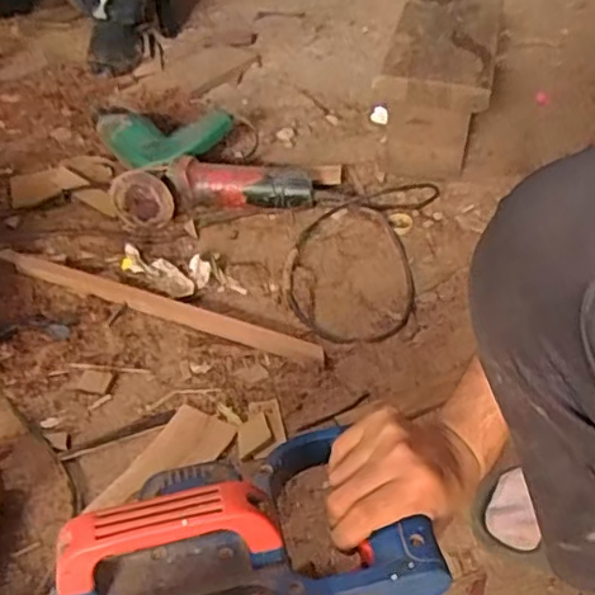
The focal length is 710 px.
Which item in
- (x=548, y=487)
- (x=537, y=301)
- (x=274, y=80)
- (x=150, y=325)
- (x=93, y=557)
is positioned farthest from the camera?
(x=274, y=80)

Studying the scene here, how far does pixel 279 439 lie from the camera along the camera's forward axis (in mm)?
748

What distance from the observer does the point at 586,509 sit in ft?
1.473

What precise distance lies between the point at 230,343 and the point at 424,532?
1.549 ft

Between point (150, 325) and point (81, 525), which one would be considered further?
point (150, 325)

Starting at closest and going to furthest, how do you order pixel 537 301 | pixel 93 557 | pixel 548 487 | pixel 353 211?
pixel 537 301, pixel 93 557, pixel 548 487, pixel 353 211

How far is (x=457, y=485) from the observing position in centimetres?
46.0

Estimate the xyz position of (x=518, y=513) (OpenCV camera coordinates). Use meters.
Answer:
(0.203, 0.199, 0.623)

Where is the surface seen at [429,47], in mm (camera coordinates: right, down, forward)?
(200, -369, 1109)

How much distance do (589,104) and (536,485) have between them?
1.018m

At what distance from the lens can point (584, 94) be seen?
1300 millimetres

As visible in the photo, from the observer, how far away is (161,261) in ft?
3.210

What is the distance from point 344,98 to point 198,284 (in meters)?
0.556

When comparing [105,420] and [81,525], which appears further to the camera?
[105,420]

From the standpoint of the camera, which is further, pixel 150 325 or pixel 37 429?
pixel 150 325

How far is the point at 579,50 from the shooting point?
4.718ft

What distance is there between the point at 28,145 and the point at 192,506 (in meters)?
0.982

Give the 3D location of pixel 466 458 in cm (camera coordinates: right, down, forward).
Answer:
(12.2, 11.7, 49.6)

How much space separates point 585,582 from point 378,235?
600 millimetres

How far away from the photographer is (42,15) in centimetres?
159.1

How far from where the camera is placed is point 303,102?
51.08 inches

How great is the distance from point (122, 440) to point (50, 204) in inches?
19.27

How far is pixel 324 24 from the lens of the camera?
1550 mm
